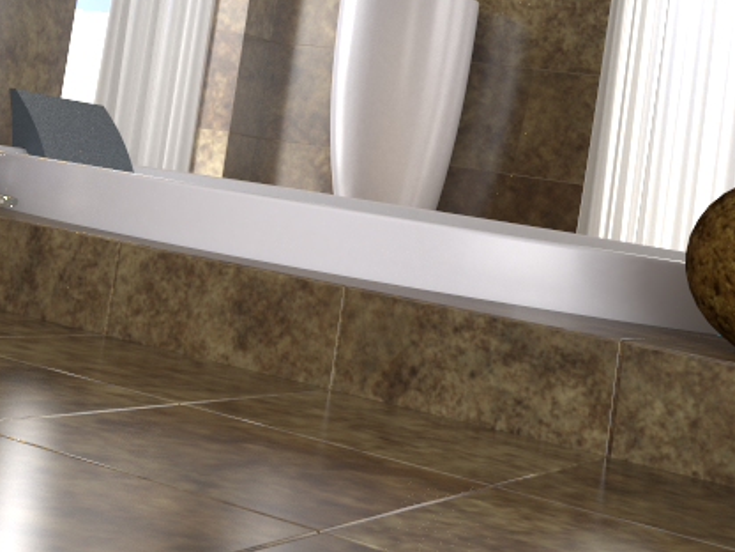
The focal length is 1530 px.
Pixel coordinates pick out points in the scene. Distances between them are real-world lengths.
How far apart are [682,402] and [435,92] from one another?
332cm

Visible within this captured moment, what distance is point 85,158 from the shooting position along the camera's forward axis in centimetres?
326

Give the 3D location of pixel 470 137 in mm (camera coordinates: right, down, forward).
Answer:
(349, -471, 5248)

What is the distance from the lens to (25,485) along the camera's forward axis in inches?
43.2

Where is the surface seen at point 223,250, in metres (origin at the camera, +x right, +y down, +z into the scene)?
(-0.20, -0.03, 2.09)

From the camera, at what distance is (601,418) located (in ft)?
5.70

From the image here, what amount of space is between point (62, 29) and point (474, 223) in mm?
1483

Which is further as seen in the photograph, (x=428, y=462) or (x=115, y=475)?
(x=428, y=462)

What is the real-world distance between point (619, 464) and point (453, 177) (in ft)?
11.9

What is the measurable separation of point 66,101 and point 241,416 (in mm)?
1900

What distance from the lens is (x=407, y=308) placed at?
1.84 metres

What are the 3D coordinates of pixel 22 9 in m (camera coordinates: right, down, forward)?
(-0.99, -0.75, 4.28)

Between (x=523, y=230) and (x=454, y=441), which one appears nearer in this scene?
(x=454, y=441)

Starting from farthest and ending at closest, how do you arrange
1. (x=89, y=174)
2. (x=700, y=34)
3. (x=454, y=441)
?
(x=700, y=34) → (x=89, y=174) → (x=454, y=441)

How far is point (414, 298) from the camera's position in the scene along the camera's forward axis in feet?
6.05

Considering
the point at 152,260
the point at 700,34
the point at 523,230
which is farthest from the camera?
the point at 700,34

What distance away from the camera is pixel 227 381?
1791 mm

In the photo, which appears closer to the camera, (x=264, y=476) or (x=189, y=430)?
(x=264, y=476)

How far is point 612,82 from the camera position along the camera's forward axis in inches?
196

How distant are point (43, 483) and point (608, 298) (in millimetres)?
1100

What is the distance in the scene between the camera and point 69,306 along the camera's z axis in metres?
2.04

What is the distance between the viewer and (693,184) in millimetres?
4887

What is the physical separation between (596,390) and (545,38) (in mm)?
3532
